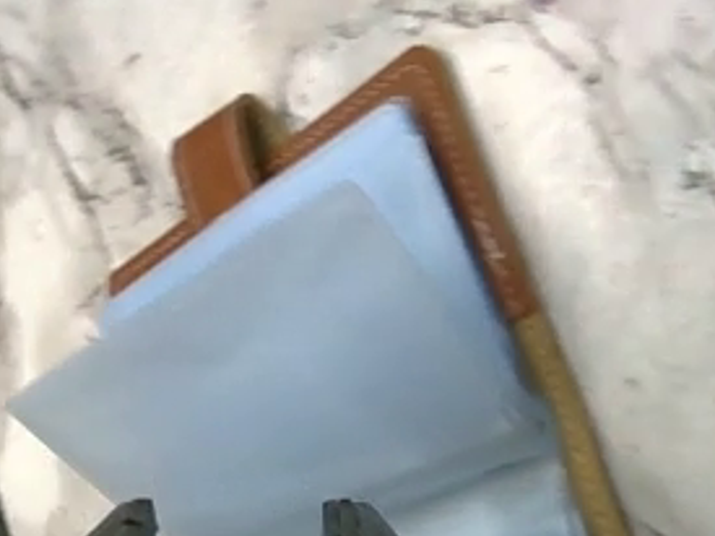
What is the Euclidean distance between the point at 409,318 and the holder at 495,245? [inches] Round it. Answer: Taking depth into account, the point at 409,318 and the holder at 495,245 are 1in apart.
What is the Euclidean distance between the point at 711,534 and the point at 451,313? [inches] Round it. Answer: Taking depth into account, the point at 711,534 and the point at 451,313 are 2in apart.
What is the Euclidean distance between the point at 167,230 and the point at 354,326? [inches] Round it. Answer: Taking depth into account, the point at 167,230 and the point at 354,326 are 3in apart.
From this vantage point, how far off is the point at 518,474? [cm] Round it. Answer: The point at 518,474 lies at roughly 18cm from the camera.
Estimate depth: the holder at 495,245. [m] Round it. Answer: Along the camera's viewing axis, the holder at 495,245 is 0.19m out.
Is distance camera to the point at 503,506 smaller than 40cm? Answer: yes
